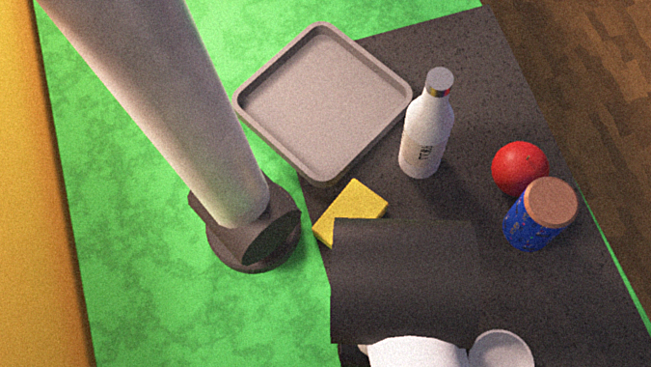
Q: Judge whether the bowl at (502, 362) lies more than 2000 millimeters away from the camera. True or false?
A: false
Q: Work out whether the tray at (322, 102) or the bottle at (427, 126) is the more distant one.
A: tray
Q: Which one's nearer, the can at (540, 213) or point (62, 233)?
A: can at (540, 213)
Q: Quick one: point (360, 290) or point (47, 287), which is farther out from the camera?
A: point (47, 287)
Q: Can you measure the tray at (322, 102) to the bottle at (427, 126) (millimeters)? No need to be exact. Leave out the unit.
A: 236
